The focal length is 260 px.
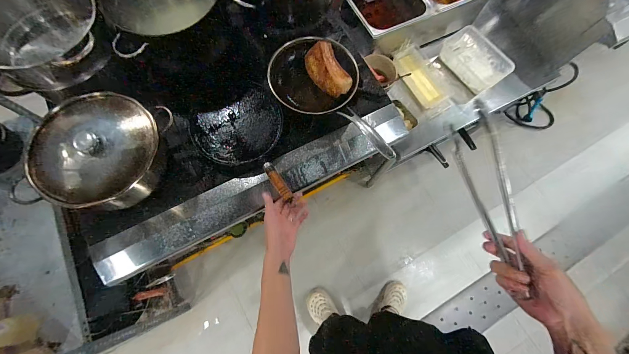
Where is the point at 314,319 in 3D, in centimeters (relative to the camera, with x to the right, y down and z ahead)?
(0.1, 67.8, 126.3)

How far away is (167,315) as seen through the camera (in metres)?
1.214

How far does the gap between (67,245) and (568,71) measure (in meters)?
2.105

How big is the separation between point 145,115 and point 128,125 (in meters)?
0.043

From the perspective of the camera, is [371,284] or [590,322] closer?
[590,322]

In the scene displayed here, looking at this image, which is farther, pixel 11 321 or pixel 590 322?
pixel 11 321

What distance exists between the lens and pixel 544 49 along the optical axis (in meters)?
1.158

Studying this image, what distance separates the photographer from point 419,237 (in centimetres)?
142.1

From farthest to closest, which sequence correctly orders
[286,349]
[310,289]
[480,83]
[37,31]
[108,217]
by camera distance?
[310,289], [480,83], [37,31], [108,217], [286,349]

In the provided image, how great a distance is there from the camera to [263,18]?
689mm

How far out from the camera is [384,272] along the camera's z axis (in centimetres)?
140.1

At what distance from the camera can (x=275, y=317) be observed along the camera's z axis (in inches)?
19.13

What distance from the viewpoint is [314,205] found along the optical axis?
1398mm

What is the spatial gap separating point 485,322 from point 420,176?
0.765 meters

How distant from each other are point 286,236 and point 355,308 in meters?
0.950

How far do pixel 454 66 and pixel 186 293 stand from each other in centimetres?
154.3

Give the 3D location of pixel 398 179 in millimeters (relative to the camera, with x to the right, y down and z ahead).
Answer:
(448, 13, 1419)

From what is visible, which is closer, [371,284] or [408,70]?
[408,70]

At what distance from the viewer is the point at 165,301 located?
1205 mm

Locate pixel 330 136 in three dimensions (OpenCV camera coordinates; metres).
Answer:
(0.045, -0.115, 0.749)

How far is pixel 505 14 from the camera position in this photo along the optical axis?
50.83 inches

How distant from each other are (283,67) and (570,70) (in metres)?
1.417

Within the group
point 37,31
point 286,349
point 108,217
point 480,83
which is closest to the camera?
point 286,349
